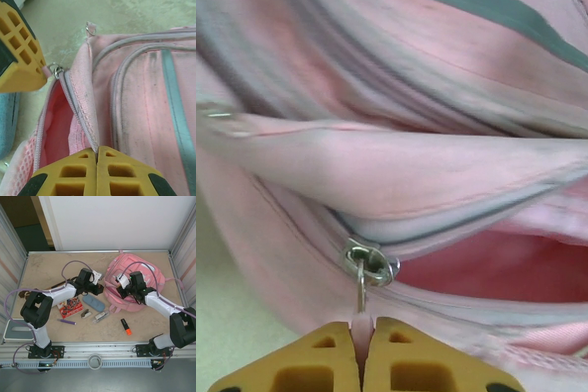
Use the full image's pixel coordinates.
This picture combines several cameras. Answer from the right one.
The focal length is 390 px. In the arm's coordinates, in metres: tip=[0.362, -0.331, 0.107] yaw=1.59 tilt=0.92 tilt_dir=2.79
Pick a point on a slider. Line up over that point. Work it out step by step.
Slider: pixel (371, 260)
Spot straight below the gripper: (276, 349)
Error right in the picture ≈ -0.002 m
Error up in the picture ≈ 0.019 m
Picture right, in the arm's axes = (cos(yaw), sin(yaw)) = (cos(1.59), sin(1.59)) = (-0.019, 1.000)
Picture up, in the arm's axes = (-sin(yaw), cos(yaw)) = (-1.000, -0.019)
Move = error right * picture right + error up * picture up = -0.002 * (-0.019, 1.000) + 0.019 * (-1.000, -0.019) = (-0.019, -0.002) m
Goal = tip + move = (0.362, -0.331) + (-0.019, -0.002) = (0.343, -0.333) m
Length of the move = sqrt((-0.019)^2 + (-0.002)^2) = 0.019 m
Lined up to begin with (within 0.02 m)? 0.019 < 0.02, so yes
